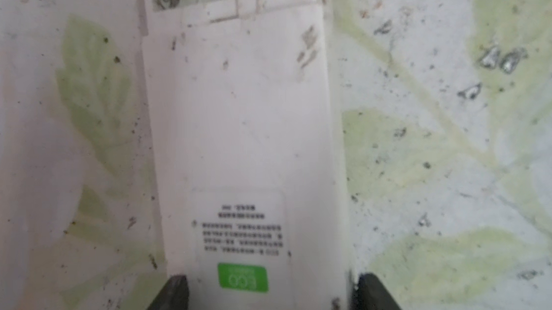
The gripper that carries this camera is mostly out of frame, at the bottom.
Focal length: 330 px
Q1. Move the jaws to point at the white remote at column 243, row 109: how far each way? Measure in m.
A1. 0.007 metres to the left / 0.048 metres up.

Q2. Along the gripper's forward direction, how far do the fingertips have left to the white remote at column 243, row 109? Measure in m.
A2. Approx. 0.016 metres.

